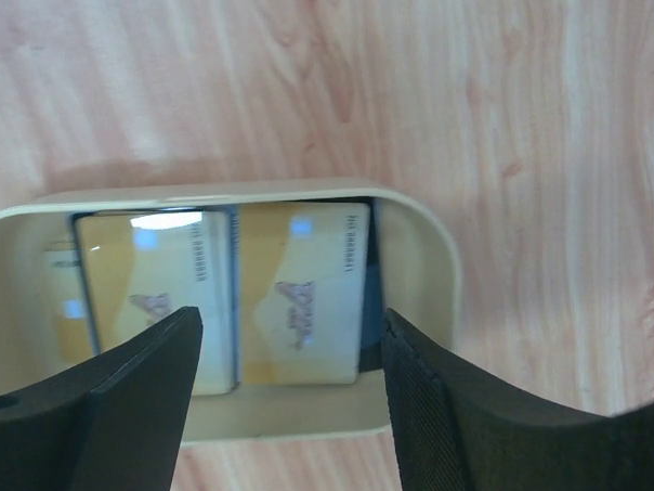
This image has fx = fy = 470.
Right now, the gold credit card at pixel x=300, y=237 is 5.2cm from the gripper tips.
